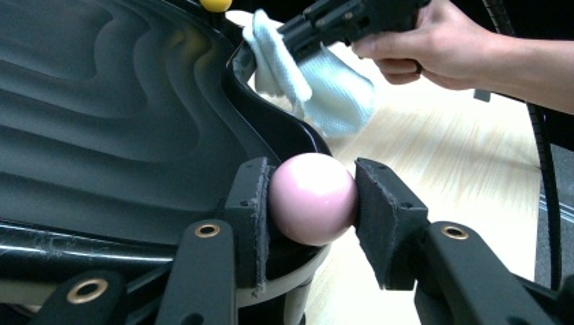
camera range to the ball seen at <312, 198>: 87 millimetres
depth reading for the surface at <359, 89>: 253 millimetres
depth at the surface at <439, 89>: 449 millimetres
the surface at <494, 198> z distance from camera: 293 millimetres
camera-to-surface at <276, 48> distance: 227 millimetres
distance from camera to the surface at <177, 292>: 52 millimetres
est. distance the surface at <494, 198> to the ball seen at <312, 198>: 287 millimetres
